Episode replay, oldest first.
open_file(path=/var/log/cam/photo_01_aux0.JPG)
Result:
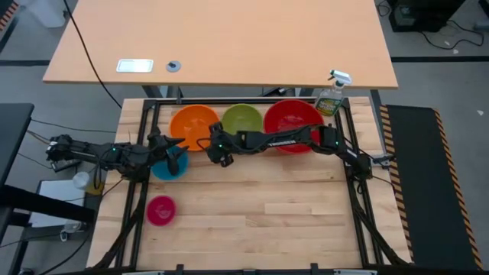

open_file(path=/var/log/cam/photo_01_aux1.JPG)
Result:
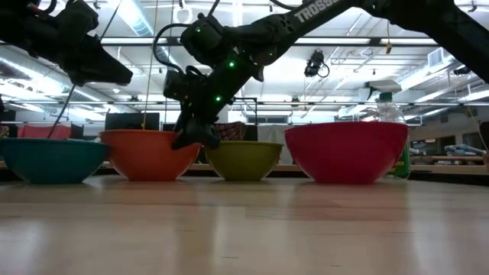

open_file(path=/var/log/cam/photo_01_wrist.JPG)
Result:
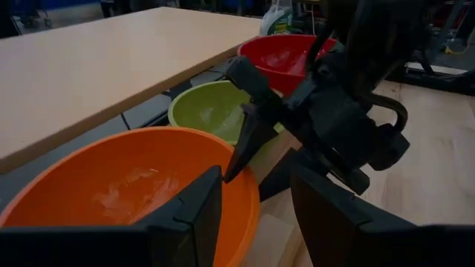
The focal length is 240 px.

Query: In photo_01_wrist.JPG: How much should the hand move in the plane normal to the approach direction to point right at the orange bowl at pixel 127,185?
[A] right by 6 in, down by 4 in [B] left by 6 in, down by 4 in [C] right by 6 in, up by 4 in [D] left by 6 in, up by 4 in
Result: B
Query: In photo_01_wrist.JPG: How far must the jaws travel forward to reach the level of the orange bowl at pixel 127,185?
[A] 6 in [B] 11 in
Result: A
